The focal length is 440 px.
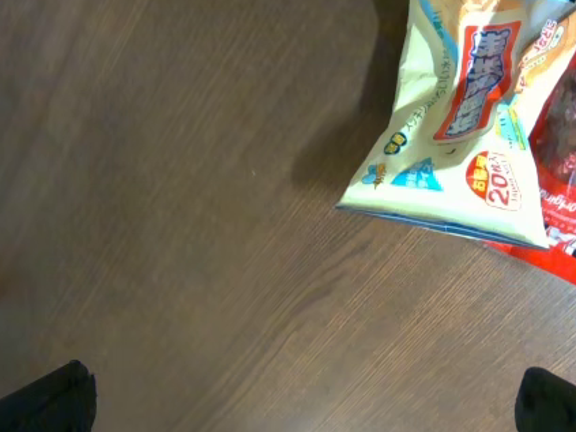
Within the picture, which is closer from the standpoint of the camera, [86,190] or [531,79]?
[531,79]

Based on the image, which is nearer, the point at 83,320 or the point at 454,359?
the point at 454,359

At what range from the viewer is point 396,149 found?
0.30 metres

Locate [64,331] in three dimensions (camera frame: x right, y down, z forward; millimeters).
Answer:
(-229, 119, 457)

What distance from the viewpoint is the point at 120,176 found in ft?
1.37

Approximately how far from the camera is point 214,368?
0.42 m

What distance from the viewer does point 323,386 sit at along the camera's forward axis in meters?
0.40

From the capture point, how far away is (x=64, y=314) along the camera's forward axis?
1.490 feet

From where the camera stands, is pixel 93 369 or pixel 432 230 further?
pixel 93 369

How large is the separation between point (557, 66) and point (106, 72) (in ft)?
1.19

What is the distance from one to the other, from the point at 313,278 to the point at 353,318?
49mm

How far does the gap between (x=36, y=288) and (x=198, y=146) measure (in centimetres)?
23.3

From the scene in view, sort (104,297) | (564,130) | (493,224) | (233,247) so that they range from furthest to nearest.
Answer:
(104,297)
(233,247)
(564,130)
(493,224)

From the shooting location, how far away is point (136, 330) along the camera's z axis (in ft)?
1.43

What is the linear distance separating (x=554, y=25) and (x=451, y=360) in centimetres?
26.2

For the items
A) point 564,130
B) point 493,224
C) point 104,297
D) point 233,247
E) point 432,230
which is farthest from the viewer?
point 104,297

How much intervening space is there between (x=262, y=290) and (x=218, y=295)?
1.67 inches

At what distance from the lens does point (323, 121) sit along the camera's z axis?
36.7cm

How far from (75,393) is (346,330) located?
0.32 metres

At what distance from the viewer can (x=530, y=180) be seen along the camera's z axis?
0.850 ft

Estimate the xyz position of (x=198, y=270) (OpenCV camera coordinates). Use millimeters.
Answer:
(-83, 51, 412)

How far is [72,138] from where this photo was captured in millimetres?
424

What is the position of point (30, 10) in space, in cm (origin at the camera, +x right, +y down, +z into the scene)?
(-23.7, -18.9, 41.7)
